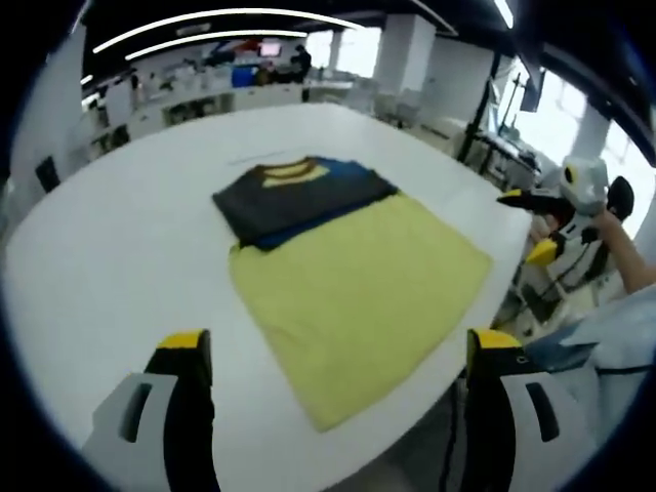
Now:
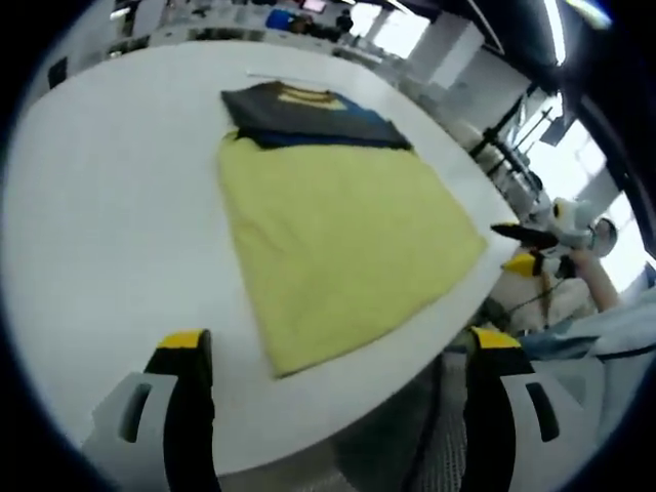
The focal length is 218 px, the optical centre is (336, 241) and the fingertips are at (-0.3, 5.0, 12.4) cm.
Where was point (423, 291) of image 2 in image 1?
[435, 329]
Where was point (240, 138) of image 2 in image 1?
[243, 248]
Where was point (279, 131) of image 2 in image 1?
[274, 231]
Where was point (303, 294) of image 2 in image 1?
[330, 370]
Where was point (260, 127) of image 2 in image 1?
[258, 234]
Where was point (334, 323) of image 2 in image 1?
[358, 384]
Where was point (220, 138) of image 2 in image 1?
[227, 252]
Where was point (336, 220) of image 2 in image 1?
[343, 302]
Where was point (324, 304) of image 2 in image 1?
[348, 373]
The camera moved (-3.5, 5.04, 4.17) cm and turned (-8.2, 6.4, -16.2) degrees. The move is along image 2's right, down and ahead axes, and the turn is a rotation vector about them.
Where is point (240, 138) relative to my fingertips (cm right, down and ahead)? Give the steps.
In image 1: (243, 248)
Lens distortion: too large to triangulate
Depth ≈ 21.8 cm
Right of the camera ≈ -11.3 cm
Down from the camera ≈ -12.0 cm
From the fingertips = (right, down, depth) − fingertips = (-11.3, -12.0, 21.8) − (-0.3, 5.0, 12.4) = (-11.0, -17.0, 9.4) cm
Between the fingers? no
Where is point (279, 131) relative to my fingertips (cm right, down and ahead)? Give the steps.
In image 1: (274, 231)
Lens distortion: too large to triangulate
Depth ≈ 23.9 cm
Right of the camera ≈ -7.1 cm
Down from the camera ≈ -13.5 cm
From the fingertips = (right, down, depth) − fingertips = (-7.1, -13.5, 23.9) − (-0.3, 5.0, 12.4) = (-6.8, -18.5, 11.5) cm
Between the fingers? no
